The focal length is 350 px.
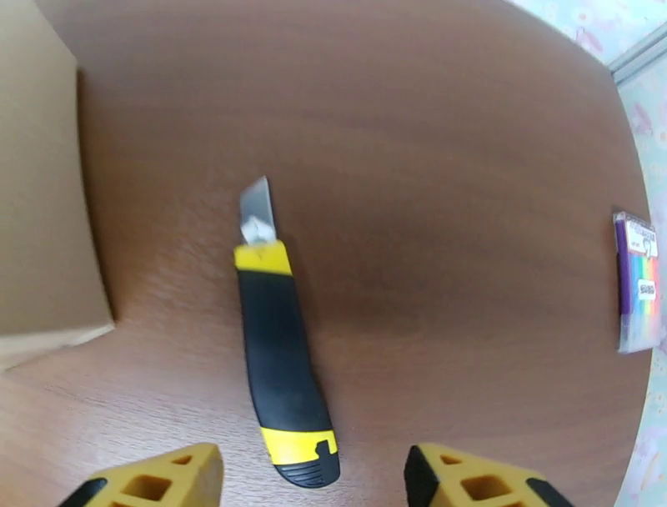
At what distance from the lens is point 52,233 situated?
0.137 meters

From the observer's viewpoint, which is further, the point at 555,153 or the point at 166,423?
the point at 555,153

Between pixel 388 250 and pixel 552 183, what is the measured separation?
16.9cm

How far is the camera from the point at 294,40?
21.9cm

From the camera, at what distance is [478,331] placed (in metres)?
0.216

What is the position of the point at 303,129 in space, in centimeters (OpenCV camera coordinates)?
(-1.2, -9.7, 21.2)

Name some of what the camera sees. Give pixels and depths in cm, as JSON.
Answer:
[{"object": "yellow-and-black utility knife", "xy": [279, 350], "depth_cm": 18.3}, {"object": "brown wooden tabletop", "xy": [391, 275], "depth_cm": 21.1}]

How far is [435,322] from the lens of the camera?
212 millimetres

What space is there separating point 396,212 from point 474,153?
84mm

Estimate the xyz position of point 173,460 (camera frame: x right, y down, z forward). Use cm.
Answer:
(-3.8, 4.6, 7.4)

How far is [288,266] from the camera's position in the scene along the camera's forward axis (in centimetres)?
19.7

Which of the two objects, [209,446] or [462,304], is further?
[462,304]

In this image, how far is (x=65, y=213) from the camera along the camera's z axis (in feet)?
0.505

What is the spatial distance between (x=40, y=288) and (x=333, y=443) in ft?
0.566

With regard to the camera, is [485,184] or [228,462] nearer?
[228,462]

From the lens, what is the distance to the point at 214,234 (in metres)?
0.199

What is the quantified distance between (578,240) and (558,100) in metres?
0.152

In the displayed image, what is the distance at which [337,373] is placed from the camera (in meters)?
0.201
